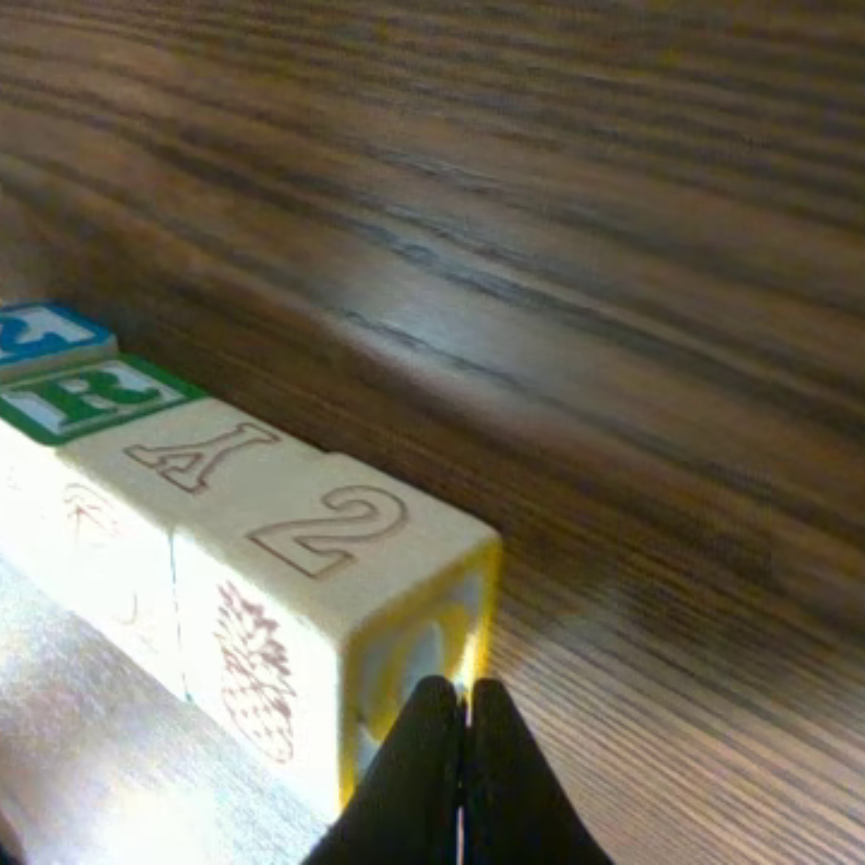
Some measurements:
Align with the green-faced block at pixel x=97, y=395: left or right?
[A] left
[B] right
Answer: A
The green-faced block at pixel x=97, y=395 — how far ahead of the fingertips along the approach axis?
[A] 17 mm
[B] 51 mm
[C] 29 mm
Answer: B
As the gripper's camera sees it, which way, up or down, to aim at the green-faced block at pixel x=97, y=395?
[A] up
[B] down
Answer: A
